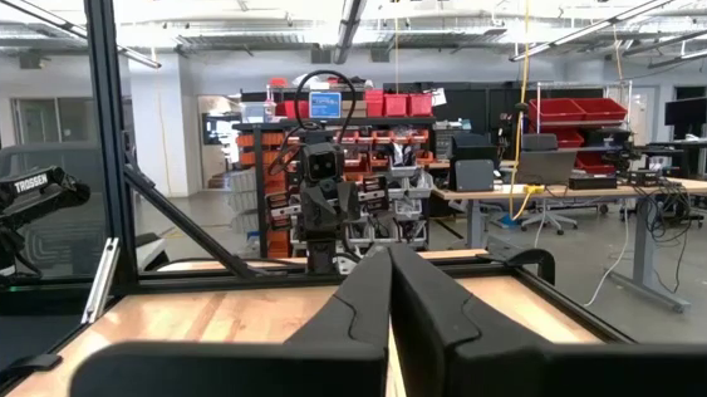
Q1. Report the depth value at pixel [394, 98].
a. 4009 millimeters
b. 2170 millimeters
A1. b

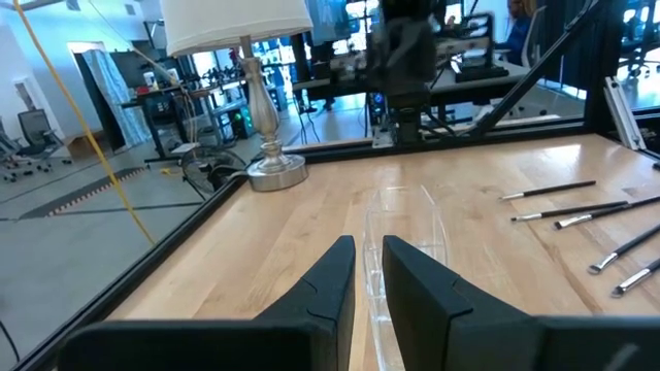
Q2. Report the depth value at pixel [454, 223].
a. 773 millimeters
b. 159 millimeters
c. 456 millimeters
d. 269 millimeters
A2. c

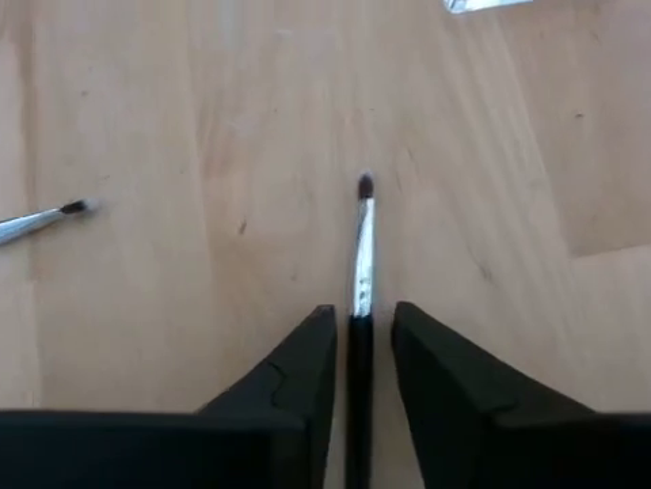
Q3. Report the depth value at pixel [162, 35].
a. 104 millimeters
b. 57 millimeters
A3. a

